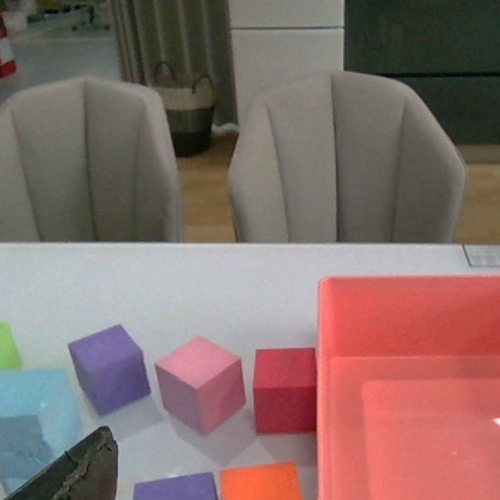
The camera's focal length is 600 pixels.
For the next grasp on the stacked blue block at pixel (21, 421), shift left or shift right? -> Left
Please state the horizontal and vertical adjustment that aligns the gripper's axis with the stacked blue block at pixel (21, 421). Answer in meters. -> 0.237 meters to the left; 0.229 meters down
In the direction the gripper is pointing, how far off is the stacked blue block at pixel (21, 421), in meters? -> 0.282 meters
